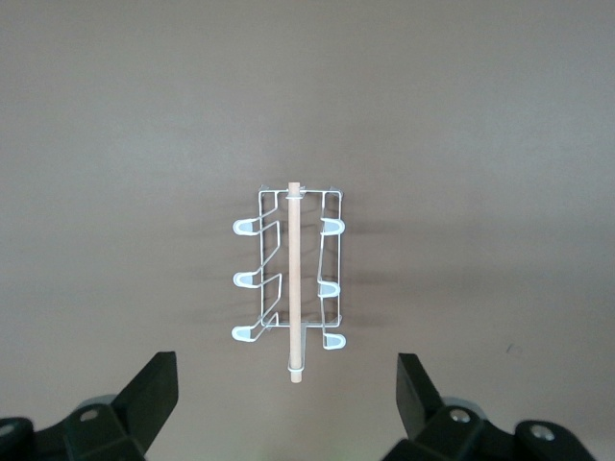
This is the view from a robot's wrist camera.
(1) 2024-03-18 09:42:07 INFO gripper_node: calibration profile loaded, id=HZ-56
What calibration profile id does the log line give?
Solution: The calibration profile id is HZ-56.
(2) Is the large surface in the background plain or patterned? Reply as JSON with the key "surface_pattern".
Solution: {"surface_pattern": "plain"}
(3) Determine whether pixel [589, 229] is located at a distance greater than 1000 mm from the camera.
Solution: No
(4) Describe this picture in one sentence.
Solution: A white wire rack with rounded hooks and a wooden rod down its middle sits on a plain greyish surface, with two black gripper fingers at the bottom of the view.
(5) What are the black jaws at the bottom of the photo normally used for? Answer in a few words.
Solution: Gripping and picking up objects
